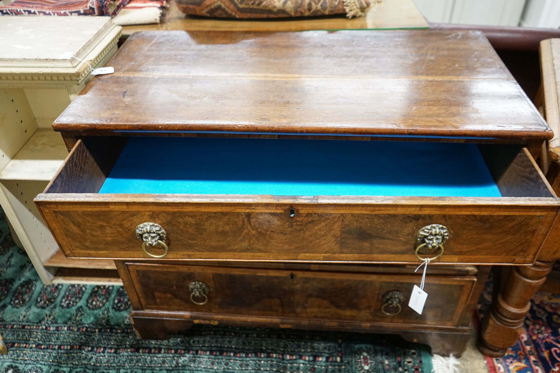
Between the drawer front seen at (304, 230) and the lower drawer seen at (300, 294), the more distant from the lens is the lower drawer.
